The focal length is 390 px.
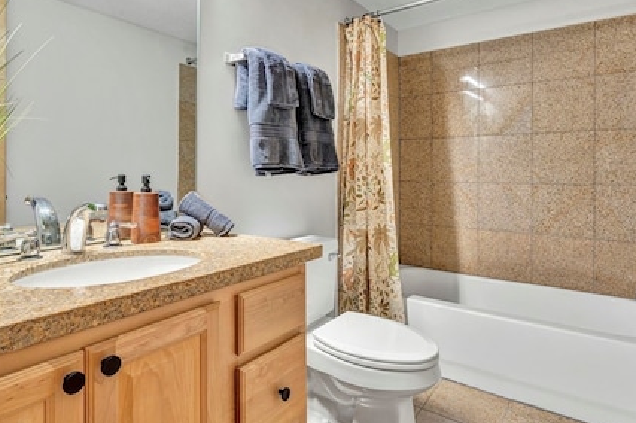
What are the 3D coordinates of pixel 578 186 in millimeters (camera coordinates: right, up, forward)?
(1592, 166, 2451)

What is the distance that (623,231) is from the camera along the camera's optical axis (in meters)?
2.35

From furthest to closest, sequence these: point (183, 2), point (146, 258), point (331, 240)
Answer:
point (331, 240) > point (183, 2) > point (146, 258)

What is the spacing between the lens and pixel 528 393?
2.02 metres

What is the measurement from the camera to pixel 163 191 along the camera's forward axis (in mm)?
1396

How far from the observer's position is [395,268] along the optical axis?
2417 mm

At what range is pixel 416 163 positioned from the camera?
3.03m

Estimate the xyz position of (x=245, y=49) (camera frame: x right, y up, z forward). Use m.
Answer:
(-0.32, 0.70, 1.61)

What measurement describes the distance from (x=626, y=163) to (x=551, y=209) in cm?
46

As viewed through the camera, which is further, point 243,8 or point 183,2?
point 243,8

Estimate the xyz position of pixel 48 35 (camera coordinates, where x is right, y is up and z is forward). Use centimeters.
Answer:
(-76, 50, 102)

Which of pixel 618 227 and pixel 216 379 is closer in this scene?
pixel 216 379

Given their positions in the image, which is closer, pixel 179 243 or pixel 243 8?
pixel 179 243

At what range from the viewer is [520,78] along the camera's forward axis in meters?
2.57

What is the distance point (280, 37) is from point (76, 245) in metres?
1.41

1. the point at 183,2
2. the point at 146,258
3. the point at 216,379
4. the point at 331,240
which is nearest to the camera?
the point at 216,379

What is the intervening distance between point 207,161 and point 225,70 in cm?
41

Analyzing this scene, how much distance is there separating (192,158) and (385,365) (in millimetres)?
1064

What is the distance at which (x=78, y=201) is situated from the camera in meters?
1.15

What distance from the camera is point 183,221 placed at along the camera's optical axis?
4.18ft

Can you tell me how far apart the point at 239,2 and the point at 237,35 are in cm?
15

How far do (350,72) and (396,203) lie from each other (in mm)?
1158

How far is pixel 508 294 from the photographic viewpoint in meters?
2.66
